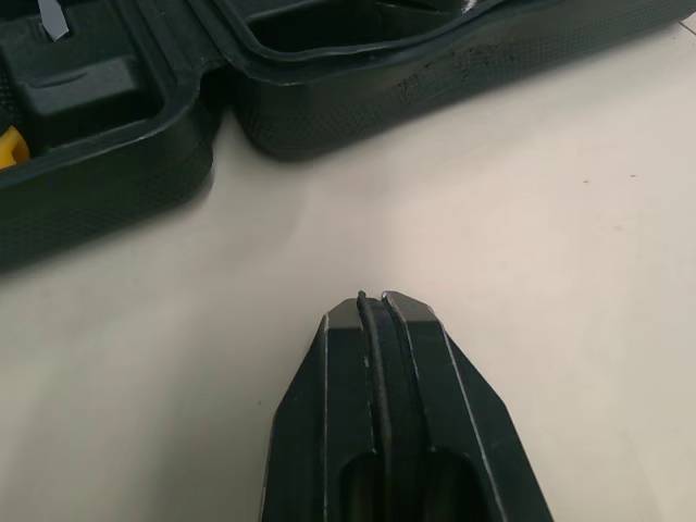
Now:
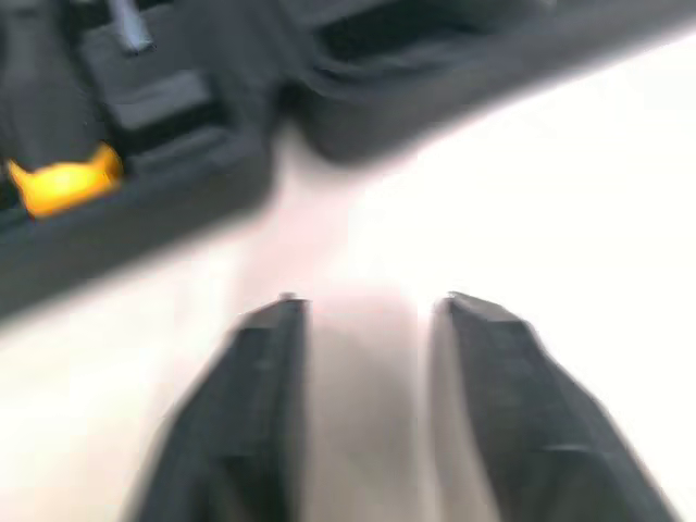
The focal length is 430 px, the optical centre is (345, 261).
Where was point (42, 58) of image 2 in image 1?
out of view
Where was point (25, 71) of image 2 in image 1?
out of view
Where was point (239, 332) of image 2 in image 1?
on the gripper
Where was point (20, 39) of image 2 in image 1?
out of view
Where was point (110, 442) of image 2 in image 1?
out of view
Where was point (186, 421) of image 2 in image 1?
on the gripper
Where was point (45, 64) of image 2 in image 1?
out of view
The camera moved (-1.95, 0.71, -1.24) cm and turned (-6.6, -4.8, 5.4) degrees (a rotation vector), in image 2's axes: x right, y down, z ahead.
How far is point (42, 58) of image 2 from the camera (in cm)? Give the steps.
Match in image 1: out of view, so can't triangulate
Depth ≈ 12.3 cm
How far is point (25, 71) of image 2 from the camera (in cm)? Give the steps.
Match in image 1: out of view, so can't triangulate
Depth ≈ 12.1 cm
